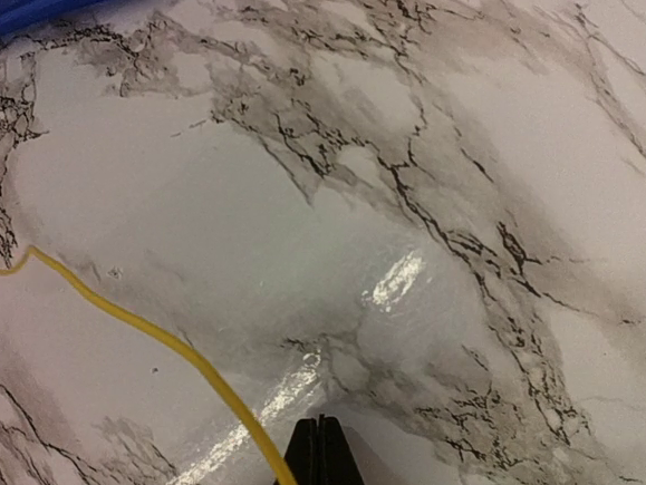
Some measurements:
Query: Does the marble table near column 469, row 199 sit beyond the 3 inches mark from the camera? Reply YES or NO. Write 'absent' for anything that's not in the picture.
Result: YES
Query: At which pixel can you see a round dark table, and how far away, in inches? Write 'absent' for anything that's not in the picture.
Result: absent
